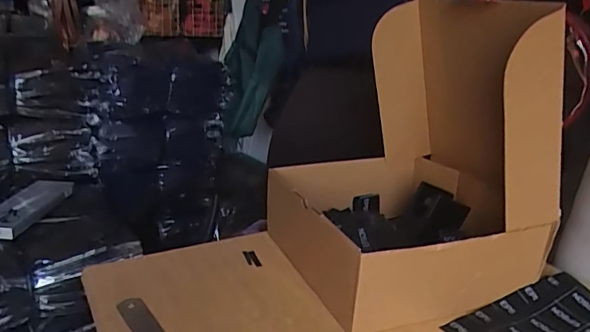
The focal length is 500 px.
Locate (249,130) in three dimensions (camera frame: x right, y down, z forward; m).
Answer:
(-0.135, -0.107, 1.490)

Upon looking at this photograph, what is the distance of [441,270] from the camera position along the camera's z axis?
0.539 meters

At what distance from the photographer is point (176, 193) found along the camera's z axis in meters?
1.539

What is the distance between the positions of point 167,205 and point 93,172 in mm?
281

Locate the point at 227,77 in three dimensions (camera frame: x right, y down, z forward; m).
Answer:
(-0.200, -0.263, 1.481)

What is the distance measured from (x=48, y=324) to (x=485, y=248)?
0.881 metres

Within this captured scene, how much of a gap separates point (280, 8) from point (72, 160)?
2.352 ft

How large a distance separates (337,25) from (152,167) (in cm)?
67.0

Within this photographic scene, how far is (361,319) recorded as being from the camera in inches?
20.85

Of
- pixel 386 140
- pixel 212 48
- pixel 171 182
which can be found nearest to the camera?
pixel 386 140

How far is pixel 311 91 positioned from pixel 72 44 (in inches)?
35.30

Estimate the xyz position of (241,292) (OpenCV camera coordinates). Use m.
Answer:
(-0.064, 0.152, 0.599)

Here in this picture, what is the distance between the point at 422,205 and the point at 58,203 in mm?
836

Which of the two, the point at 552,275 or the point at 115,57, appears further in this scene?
the point at 115,57

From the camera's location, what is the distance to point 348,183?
0.768 metres

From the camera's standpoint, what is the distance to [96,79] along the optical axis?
1321 millimetres

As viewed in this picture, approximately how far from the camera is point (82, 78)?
130.0cm

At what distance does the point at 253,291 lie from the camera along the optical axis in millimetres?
606

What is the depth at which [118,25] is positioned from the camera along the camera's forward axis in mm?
1709

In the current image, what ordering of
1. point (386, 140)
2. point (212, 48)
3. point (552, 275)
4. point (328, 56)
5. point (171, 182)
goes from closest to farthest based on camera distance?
point (552, 275) < point (386, 140) < point (328, 56) < point (171, 182) < point (212, 48)

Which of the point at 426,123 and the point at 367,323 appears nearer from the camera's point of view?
the point at 367,323

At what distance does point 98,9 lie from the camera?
1703mm
